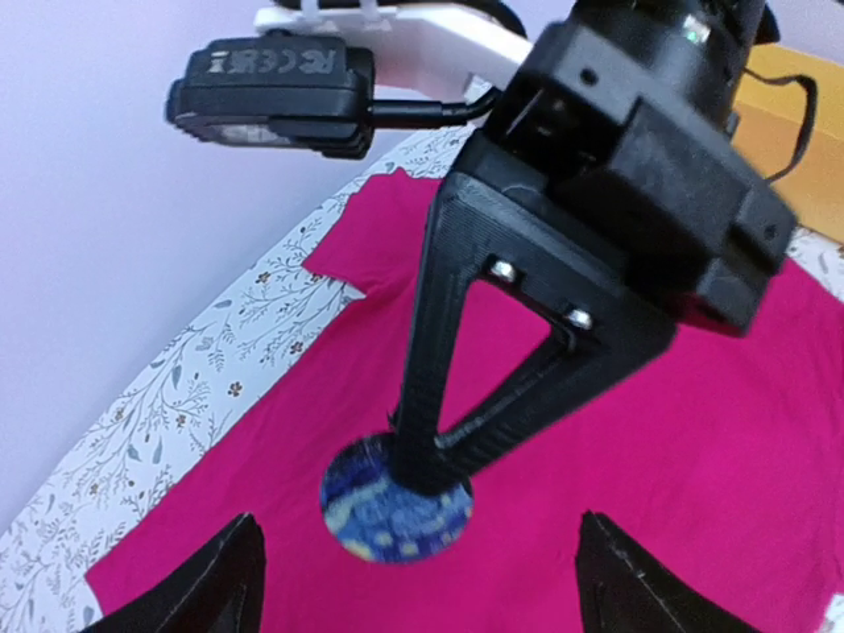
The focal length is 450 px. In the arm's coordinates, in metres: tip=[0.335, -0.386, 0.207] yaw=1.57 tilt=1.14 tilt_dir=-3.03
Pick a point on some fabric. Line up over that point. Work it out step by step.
Fabric: at (710, 454)
Going straight down, the gripper lands at: (497, 587)
Offset right in the image ≈ 0.154 m
Offset up in the image ≈ 0.065 m
Image right, in the arm's axes = (cos(yaw), sin(yaw)) = (cos(1.57), sin(1.57)) = (0.001, 1.000)
Image up, in the arm's axes = (-sin(yaw), cos(yaw)) = (-1.000, 0.001)
Move = offset right * image right + offset up * image up = 0.154 * (0.001, 1.000) + 0.065 * (-1.000, 0.001) = (-0.065, 0.154) m
New position = tip + move = (0.335, -0.386) + (-0.065, 0.154) = (0.270, -0.232) m
Distance to move = sqrt((-0.065)^2 + 0.154^2) = 0.167 m
Lined up already (within 0.02 m)? 0.167 >= 0.02, so no
